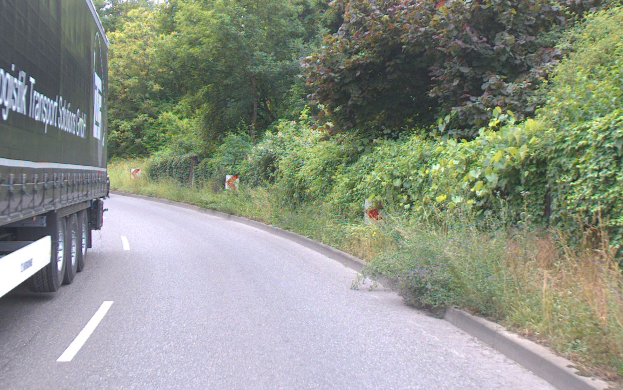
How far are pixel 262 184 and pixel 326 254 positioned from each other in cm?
1154

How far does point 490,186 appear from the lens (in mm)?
10016

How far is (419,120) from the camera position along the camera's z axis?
54.4 ft

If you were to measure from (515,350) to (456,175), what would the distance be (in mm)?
4010

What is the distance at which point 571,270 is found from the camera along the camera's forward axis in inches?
272

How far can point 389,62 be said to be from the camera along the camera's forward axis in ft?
54.4

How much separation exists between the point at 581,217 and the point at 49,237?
6316mm

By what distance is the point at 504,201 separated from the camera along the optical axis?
1003 centimetres

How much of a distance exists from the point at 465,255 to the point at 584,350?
201cm

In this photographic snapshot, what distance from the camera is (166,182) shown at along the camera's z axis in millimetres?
34920

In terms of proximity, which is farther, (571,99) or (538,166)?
(571,99)

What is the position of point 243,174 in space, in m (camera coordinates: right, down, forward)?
(-2.47, -0.71, 27.58)

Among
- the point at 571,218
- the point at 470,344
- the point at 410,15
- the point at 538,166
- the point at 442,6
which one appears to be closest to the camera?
the point at 470,344

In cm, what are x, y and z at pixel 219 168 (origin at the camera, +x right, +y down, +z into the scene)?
(-355, -97, 2944)

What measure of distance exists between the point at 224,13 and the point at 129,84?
2108cm

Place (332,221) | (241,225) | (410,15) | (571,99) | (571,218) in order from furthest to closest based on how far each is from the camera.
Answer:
1. (241,225)
2. (332,221)
3. (410,15)
4. (571,99)
5. (571,218)

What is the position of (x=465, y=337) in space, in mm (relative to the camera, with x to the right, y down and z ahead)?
(1502, 1322, 7479)

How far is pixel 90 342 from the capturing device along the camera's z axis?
7196 mm

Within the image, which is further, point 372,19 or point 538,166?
point 372,19

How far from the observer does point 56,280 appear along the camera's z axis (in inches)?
386

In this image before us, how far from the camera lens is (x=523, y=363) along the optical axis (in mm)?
6344

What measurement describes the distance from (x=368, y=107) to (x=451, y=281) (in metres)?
8.17

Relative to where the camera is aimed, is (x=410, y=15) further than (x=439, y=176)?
Yes
